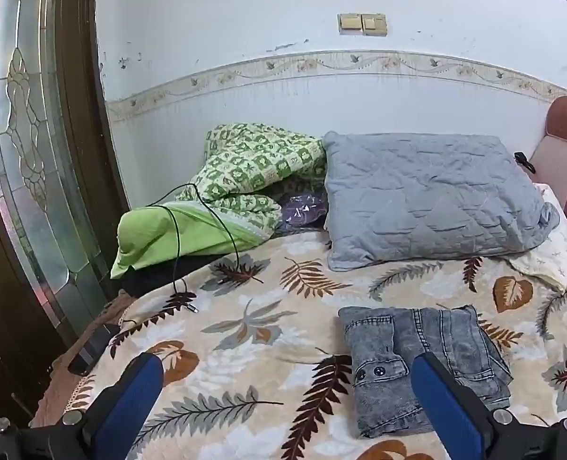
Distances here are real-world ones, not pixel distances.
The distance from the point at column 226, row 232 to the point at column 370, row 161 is 16.4 in.
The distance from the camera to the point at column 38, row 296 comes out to 25.8 in.
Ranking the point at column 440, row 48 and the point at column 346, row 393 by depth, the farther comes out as the point at column 440, row 48.
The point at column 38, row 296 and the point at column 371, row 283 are 38.4 in apart.
